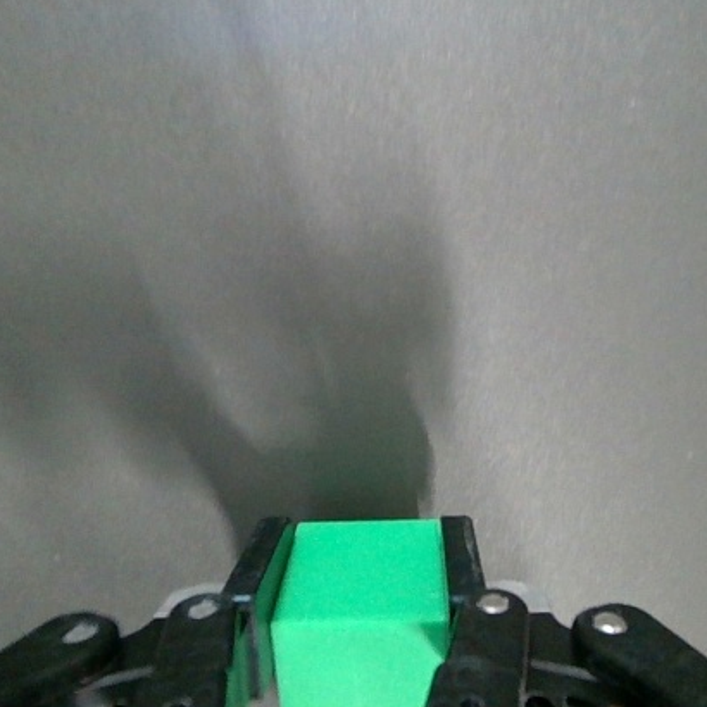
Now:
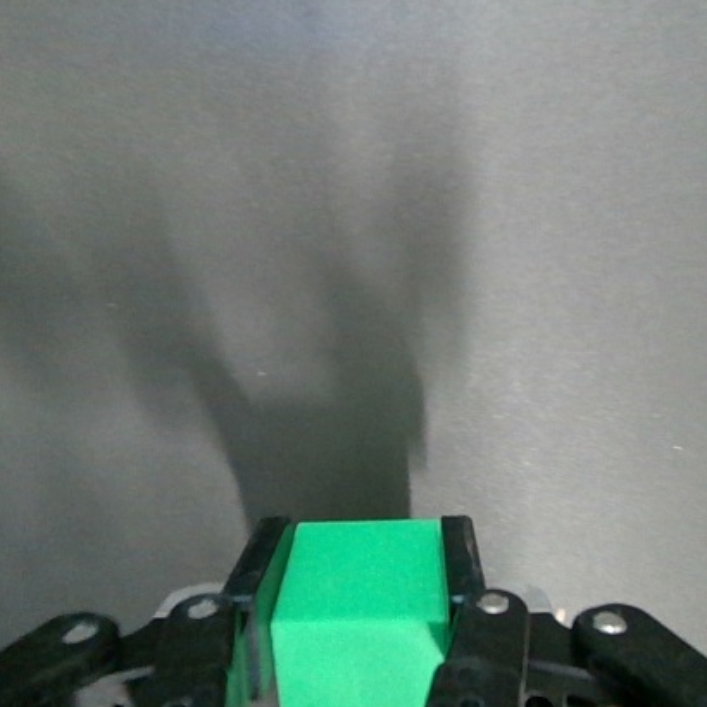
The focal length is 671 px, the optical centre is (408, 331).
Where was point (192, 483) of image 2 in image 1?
hidden
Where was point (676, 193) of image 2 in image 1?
[577, 383]
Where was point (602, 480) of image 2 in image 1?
hidden
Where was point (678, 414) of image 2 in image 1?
[615, 576]
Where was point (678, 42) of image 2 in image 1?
[555, 253]
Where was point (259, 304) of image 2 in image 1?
[193, 535]
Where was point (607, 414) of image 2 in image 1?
[546, 586]
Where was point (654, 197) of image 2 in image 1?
[556, 389]
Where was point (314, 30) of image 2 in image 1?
[209, 290]
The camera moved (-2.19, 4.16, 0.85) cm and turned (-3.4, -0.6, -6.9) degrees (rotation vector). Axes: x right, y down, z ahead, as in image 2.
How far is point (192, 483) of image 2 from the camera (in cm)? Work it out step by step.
In image 1: hidden, so can't triangulate
Depth ≈ 18.1 cm
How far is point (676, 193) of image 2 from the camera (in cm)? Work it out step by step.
In image 1: (577, 383)
Lens distortion: small
With the camera's turn undone = (577, 383) rotated by (3.4, 0.6, 6.9) degrees = (579, 364)
Shift in y = 364 − 193 = 171 px
Pixels from centre = 364 − 331 = 33 px
Depth = (focal length × move down − pixels from centre × move ahead) ÷ shift = (671 × 4.16 − 33 × 0.85) ÷ 171 = (2791.36 − 28.05) ÷ 171 = 2763.31 ÷ 171 = 16.2 cm
